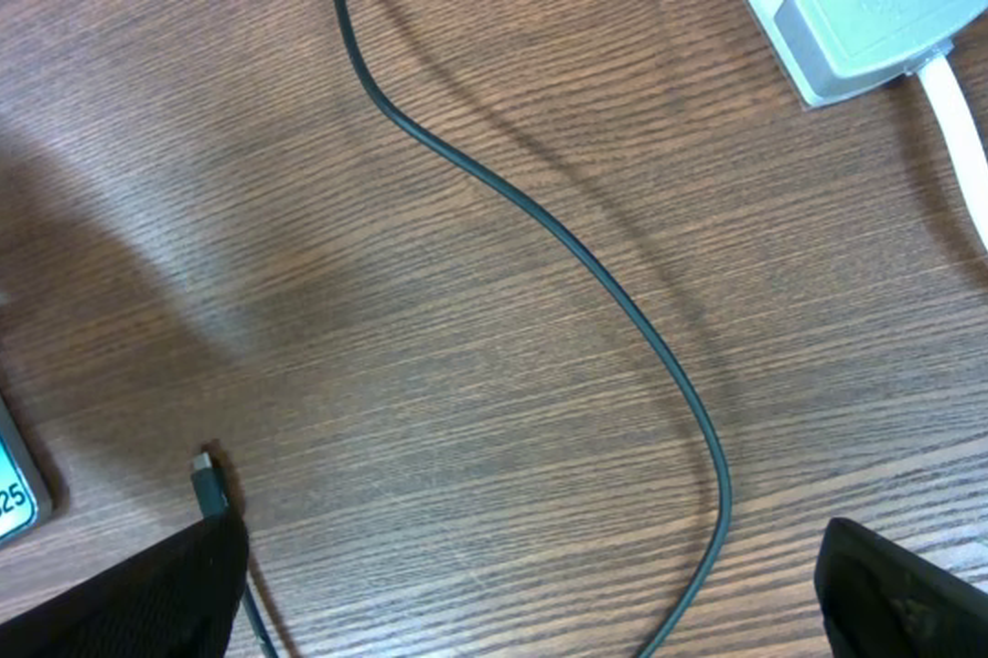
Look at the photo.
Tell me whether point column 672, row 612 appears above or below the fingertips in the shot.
below

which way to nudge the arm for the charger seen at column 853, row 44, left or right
right

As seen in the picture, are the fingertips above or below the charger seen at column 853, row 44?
below

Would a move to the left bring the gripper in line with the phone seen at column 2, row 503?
yep

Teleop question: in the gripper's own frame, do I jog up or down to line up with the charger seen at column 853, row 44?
up

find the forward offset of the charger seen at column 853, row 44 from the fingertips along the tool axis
0.112 m

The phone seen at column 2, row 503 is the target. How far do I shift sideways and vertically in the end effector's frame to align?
left by 0.206 m; down by 0.086 m

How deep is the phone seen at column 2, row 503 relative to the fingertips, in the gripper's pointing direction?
0.106 m

